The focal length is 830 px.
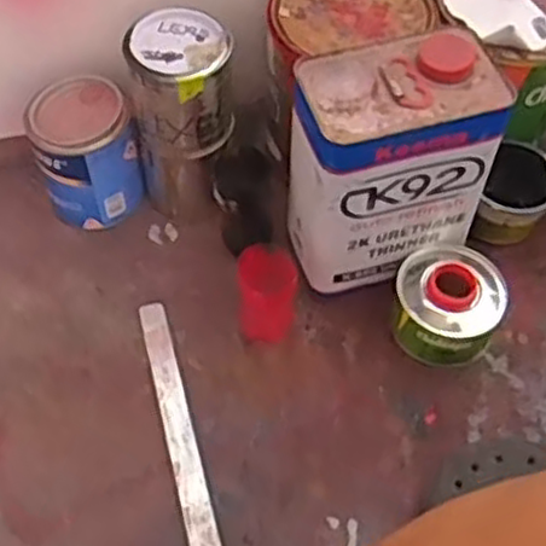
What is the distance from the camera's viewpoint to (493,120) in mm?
690

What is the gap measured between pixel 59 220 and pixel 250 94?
272 mm

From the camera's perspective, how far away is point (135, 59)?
74.5cm

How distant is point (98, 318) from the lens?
856mm

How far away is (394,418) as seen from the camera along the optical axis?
2.636 feet

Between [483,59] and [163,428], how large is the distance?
43.9cm

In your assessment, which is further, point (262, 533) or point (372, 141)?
point (262, 533)

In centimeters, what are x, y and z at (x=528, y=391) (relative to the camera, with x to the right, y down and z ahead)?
(24.0, 11.0, 82.0)

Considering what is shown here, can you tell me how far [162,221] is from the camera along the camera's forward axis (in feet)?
3.000

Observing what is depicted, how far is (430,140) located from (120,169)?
1.091 ft

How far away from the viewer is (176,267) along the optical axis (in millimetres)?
885

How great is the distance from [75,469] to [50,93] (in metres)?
0.370

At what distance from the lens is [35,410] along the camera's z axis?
795mm

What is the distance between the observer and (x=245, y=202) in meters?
0.820

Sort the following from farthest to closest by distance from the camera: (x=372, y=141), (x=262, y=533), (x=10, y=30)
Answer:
(x=10, y=30) > (x=262, y=533) > (x=372, y=141)

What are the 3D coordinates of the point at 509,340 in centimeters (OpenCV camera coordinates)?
(23.1, 6.4, 84.7)

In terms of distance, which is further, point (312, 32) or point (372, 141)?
point (312, 32)

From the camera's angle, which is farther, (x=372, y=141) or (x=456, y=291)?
(x=456, y=291)

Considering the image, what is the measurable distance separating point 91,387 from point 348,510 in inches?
10.37

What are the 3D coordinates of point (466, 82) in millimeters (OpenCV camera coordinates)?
(162, -160, 696)

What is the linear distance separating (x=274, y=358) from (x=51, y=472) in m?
0.236

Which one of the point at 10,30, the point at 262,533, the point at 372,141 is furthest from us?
the point at 10,30

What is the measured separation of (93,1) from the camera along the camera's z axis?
83.8 cm
